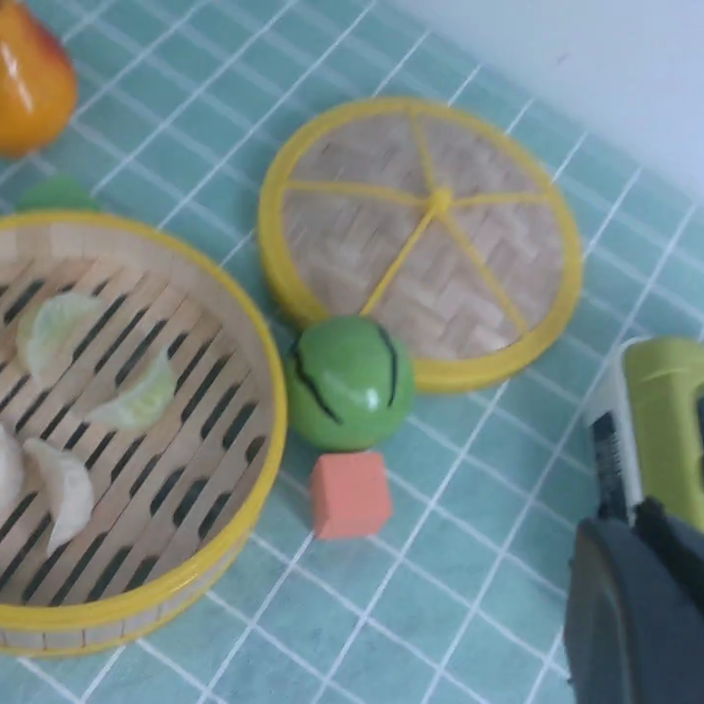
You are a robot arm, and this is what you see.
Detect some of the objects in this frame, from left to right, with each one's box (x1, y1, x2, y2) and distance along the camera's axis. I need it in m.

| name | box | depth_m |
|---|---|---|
| green object | [16, 175, 101, 212] | 0.510 |
| dumpling | [17, 291, 102, 384] | 0.454 |
| dumpling | [23, 439, 95, 556] | 0.429 |
| dumpling | [86, 348, 176, 432] | 0.447 |
| woven bamboo steamer lid | [258, 98, 582, 392] | 0.534 |
| green object | [286, 317, 415, 452] | 0.451 |
| pink block | [310, 452, 393, 540] | 0.467 |

